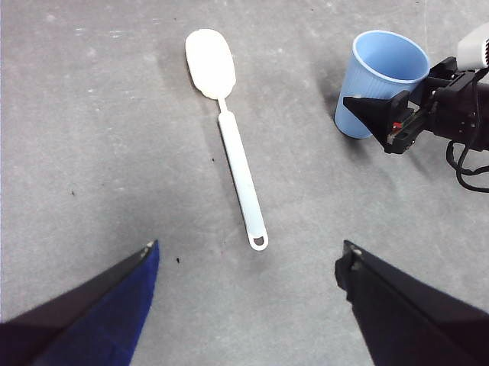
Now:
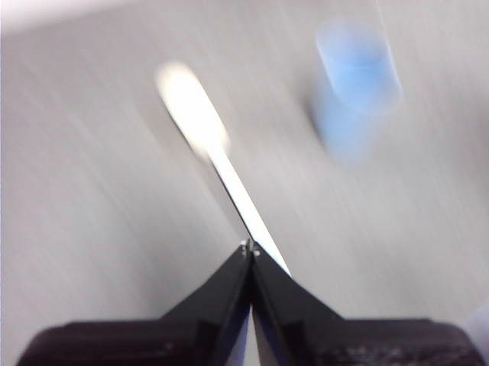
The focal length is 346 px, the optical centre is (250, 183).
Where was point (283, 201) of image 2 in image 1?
[281, 173]
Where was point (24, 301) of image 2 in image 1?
out of view
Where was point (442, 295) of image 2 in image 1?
hidden
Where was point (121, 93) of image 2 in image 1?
[136, 16]
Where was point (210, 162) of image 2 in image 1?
[214, 114]
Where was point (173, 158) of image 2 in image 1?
[176, 99]
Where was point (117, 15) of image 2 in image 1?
out of view
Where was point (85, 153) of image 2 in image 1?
[84, 71]
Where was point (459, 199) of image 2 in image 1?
[456, 213]
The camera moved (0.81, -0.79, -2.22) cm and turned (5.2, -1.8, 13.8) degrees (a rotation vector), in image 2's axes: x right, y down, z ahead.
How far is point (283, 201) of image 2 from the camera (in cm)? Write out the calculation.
In image 1: (281, 173)
Lens distortion: small
With the camera's turn undone = (281, 173) rotated by (-5.2, 1.8, -13.8) degrees = (292, 196)
Parallax in x = 292 - 283 = 9 px, too small to triangulate
Estimated depth ≈ 42.5 cm
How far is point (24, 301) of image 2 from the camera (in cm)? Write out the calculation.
In image 1: out of view, so can't triangulate
Estimated depth ≈ 34.5 cm
